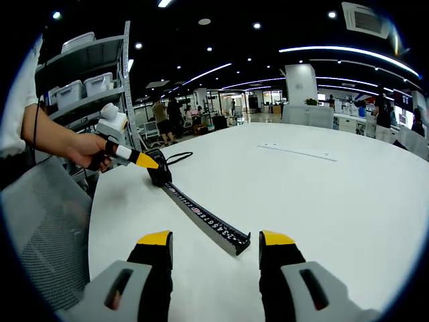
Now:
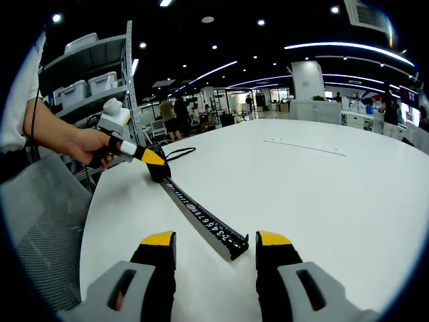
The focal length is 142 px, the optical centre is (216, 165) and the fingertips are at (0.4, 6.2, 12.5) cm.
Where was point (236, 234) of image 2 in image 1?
[239, 233]
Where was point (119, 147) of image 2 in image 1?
[115, 151]
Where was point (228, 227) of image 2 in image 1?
[232, 227]
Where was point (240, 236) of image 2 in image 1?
[243, 234]
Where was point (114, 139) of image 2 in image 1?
[110, 143]
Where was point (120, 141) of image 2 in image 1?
[116, 145]
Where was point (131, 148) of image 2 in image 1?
[126, 152]
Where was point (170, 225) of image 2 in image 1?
[176, 227]
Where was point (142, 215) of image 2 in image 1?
[147, 218]
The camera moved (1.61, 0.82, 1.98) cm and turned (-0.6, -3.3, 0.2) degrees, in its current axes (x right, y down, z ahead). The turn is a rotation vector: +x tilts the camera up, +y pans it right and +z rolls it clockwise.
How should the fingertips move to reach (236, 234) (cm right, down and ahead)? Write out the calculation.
In image 1: (239, 233)
Lens distortion: small
With the camera's turn undone = (239, 233) rotated by (0.6, 3.3, -0.2) degrees = (248, 232)
Disparity in x = 248 - 236 = 12 px
Pixels from centre = 248 - 216 = 32 px
Depth = (focal length × move right - pixels from centre × move ahead) / disparity = (142 × 1.61 - 32 × 1.98) / 12 = (228.62 - 63.36) / 12 = 165.26 / 12 = 13.8 cm
Right of the camera ≈ 2.1 cm
Down from the camera ≈ 7.4 cm
From the fingertips = (right, down, depth) - fingertips = (2.1, 7.4, 13.8) - (0.4, 6.2, 12.5) = (1.7, 1.2, 1.3) cm
Would closing now pinch that exact spot? maybe
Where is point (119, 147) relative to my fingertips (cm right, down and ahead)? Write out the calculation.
In image 1: (115, 151)
Lens distortion: too large to triangulate
Estimated depth ≈ 23.8 cm
Right of the camera ≈ -19.8 cm
Down from the camera ≈ -3.7 cm
From the fingertips = (right, down, depth) - fingertips = (-19.8, -3.7, 23.8) - (0.4, 6.2, 12.5) = (-20.2, -9.9, 11.3) cm
Would closing now pinch that exact spot? no
